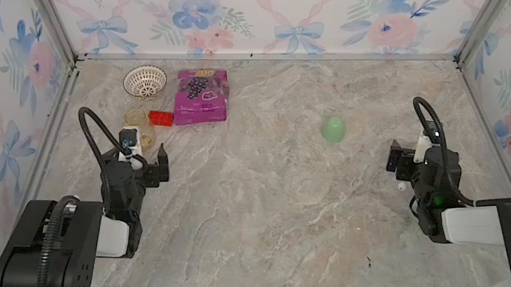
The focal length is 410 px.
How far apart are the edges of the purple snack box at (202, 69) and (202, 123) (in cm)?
15.3
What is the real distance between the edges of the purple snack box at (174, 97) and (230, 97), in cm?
14.6
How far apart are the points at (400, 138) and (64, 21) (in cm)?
98.3
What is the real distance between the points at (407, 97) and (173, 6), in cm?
70.1
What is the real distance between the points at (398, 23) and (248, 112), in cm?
50.8
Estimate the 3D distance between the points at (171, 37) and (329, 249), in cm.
73.3
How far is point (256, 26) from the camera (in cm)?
119.4
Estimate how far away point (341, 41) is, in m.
1.243
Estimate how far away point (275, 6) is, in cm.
114.0
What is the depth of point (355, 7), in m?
1.149
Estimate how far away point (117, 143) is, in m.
0.784
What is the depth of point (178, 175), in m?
0.992
